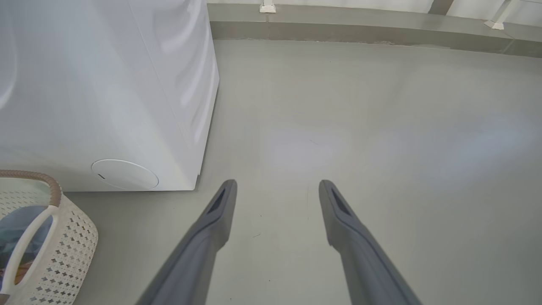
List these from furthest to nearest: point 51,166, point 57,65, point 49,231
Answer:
point 51,166 → point 49,231 → point 57,65

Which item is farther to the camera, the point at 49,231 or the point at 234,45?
the point at 234,45

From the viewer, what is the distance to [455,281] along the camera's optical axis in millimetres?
334

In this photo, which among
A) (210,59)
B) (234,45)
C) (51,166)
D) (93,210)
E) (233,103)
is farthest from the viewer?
(234,45)

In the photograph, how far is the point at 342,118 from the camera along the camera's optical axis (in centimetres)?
57.6

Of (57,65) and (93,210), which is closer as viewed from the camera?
(57,65)

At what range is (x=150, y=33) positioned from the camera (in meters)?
0.239

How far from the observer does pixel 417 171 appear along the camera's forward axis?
472 mm

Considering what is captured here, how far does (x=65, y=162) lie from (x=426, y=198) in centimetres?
67.6

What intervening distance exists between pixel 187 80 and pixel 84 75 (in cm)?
17.2

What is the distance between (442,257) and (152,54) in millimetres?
555

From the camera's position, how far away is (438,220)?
40.1 cm

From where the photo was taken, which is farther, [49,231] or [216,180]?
[216,180]

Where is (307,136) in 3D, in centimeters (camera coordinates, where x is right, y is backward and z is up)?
(9.4, -53.3, 4.0)

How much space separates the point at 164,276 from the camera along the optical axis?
52 mm

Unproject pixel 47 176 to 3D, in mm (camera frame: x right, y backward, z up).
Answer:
(-332, -294, -37)

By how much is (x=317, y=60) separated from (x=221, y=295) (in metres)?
0.759

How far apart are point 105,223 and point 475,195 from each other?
766 millimetres

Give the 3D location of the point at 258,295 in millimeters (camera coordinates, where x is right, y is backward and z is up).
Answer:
(-18, -324, -226)

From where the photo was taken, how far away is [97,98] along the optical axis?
0.236 metres

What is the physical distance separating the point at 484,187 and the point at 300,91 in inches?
20.12

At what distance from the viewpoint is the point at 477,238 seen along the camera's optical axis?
37.8 centimetres

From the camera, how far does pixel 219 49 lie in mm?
799
